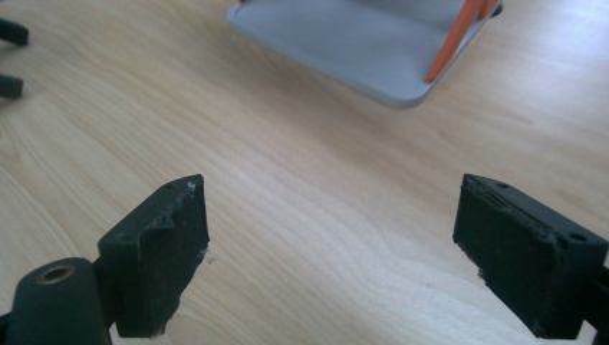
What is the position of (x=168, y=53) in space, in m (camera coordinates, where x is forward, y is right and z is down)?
(0.343, -0.149, -0.131)

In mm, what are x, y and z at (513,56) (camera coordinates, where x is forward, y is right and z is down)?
(293, 198, -109)

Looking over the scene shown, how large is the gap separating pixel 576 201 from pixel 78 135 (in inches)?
16.49

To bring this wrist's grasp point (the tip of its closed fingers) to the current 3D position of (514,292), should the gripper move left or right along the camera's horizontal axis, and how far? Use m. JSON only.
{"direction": "right", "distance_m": 0.040}

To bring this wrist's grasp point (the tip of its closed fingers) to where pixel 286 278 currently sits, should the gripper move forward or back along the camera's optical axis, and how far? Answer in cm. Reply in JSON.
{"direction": "forward", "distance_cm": 9.9}

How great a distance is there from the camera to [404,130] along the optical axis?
10.35 inches

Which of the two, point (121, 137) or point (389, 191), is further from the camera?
point (121, 137)

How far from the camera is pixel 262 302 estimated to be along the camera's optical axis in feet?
0.67

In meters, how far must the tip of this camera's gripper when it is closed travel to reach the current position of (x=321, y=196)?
0.13

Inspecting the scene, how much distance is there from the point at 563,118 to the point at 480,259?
0.25 m

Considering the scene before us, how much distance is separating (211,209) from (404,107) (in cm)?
18.3

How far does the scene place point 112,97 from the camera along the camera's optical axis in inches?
12.54

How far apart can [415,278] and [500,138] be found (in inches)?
5.37

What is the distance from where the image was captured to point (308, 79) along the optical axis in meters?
0.30

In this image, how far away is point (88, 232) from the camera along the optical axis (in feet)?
0.80

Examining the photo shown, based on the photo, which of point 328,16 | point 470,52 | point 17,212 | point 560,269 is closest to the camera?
point 560,269

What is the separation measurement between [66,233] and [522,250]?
0.30 metres

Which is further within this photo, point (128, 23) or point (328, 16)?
point (128, 23)

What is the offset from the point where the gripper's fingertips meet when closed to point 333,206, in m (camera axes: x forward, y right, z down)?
(0.122, 0.014, 0.019)

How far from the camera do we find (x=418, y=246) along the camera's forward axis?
21.3 centimetres

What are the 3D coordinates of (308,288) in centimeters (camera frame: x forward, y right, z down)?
(20.7, 0.3, 7.7)

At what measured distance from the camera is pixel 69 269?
5.9cm

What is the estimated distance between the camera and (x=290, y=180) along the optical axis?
0.25 metres

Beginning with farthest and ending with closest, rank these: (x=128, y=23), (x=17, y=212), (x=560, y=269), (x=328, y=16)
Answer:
(x=128, y=23), (x=328, y=16), (x=17, y=212), (x=560, y=269)

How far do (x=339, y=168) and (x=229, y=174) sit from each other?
0.09m

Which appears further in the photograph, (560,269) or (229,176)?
(229,176)

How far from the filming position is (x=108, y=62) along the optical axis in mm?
347
